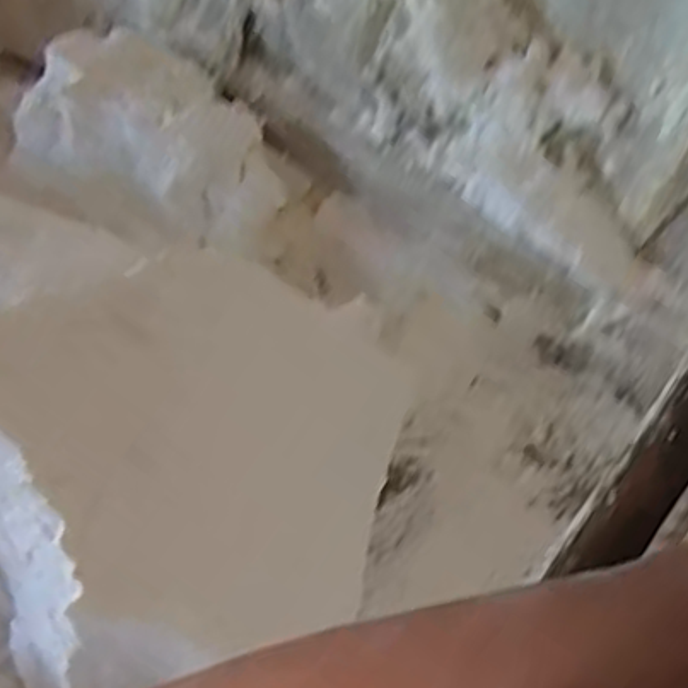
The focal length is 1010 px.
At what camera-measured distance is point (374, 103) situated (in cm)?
81.3

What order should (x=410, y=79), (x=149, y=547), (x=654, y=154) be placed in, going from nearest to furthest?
(x=149, y=547), (x=654, y=154), (x=410, y=79)

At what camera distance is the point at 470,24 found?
0.74 m

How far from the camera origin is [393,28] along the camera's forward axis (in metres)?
0.79

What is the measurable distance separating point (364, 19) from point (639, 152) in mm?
246

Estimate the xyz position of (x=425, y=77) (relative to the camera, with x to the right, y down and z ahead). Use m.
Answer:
(0.063, -0.192, 0.774)

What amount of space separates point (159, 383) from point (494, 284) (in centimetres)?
26.8

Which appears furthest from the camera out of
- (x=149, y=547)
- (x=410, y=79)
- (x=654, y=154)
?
(x=410, y=79)

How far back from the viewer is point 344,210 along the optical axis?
82.8 centimetres

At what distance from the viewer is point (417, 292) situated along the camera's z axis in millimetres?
789

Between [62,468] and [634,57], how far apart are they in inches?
18.34

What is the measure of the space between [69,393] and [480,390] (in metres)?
0.30

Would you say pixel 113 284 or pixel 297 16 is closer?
pixel 113 284

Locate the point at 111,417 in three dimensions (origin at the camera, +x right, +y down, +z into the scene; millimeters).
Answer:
(-127, 43, 584)

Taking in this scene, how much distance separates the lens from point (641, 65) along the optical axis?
0.71m

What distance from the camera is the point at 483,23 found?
0.74m

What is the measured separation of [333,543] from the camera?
64.0 centimetres

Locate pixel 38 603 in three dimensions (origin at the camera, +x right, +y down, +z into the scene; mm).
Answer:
(-173, 149, 590)

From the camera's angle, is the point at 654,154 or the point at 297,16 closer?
the point at 654,154

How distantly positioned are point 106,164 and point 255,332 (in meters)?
0.24

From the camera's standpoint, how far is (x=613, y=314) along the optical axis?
680 mm

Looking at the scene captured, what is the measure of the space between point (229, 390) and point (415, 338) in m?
0.18

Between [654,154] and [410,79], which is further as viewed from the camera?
[410,79]
